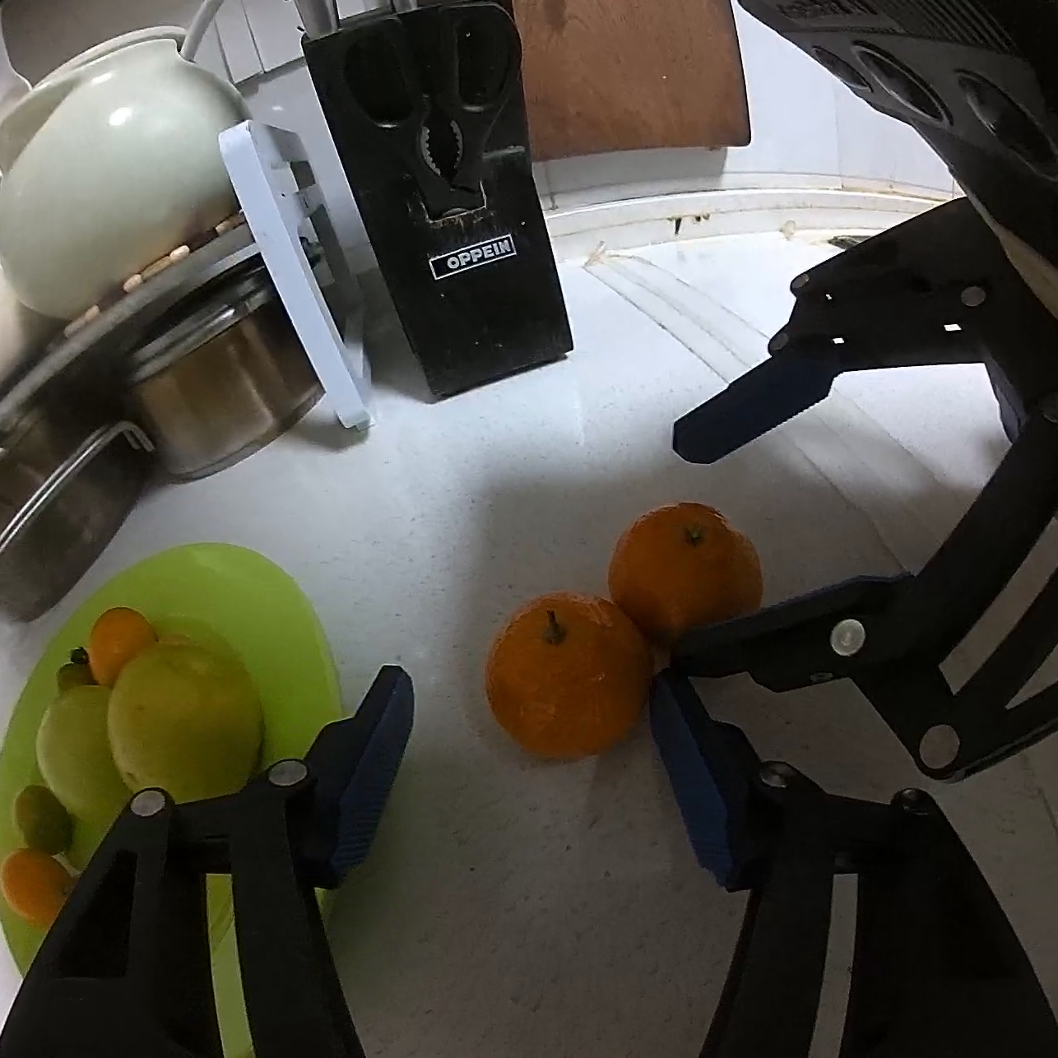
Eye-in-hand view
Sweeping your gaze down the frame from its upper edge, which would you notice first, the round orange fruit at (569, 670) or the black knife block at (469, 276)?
the black knife block
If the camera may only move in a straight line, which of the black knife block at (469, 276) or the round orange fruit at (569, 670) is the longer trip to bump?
the black knife block
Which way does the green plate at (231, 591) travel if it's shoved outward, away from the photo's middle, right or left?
left
